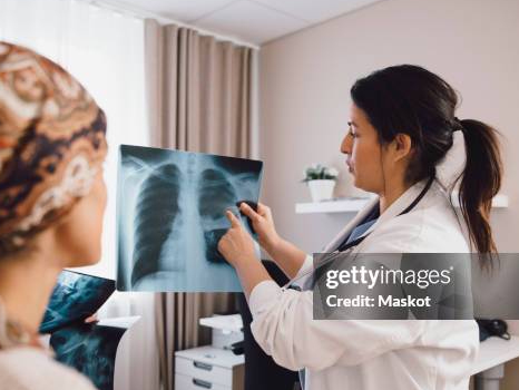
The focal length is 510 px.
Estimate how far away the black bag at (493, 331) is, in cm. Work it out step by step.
Opposite edges: (479, 330), (508, 330)
Actual span: about 12.4 cm
Span in pixels = 508 - 479 = 29 px
Depth = focal length * actual span / span in pixels = 510 * 12.4 / 29 = 218.1 cm
